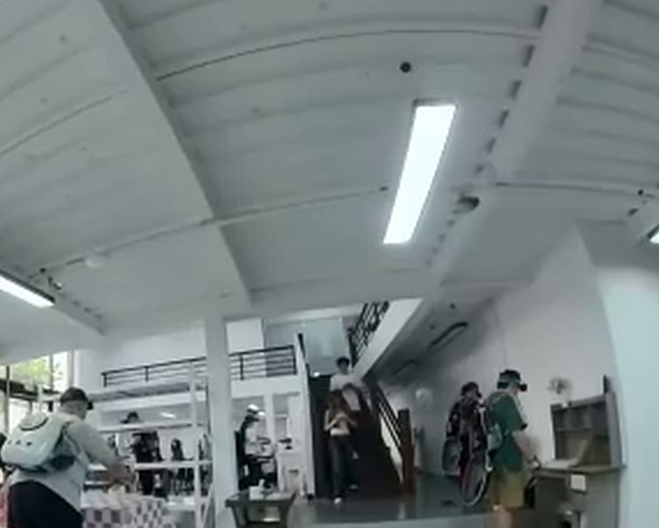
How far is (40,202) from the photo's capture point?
1.985 m

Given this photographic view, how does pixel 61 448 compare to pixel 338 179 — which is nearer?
pixel 61 448

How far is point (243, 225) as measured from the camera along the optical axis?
294.8 cm

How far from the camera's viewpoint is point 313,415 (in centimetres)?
545.0

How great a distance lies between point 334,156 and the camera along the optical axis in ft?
8.296

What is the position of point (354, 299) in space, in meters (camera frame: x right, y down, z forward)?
(0.275, 0.372, 4.013)

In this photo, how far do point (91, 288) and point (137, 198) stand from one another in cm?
147.9

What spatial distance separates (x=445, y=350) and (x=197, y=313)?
4.289 meters

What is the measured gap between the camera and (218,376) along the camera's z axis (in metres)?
3.476

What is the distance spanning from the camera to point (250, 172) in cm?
246.0

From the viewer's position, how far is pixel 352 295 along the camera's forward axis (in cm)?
402.6

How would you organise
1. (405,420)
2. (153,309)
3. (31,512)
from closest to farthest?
(31,512)
(153,309)
(405,420)

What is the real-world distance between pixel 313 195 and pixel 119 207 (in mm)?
1414

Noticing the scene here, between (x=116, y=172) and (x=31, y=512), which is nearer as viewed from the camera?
(x=31, y=512)

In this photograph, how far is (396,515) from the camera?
333.5 centimetres

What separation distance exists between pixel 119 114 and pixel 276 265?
2152 mm

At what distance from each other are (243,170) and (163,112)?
0.786 metres

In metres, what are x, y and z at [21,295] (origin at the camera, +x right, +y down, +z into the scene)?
(-2.340, 0.043, 2.108)

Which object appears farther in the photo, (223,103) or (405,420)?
(405,420)

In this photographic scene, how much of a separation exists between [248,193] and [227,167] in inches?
12.12

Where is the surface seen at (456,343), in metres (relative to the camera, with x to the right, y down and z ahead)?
(2.049, 1.134, 5.864)

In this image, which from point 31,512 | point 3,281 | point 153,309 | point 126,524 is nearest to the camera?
point 31,512

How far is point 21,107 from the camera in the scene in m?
1.442
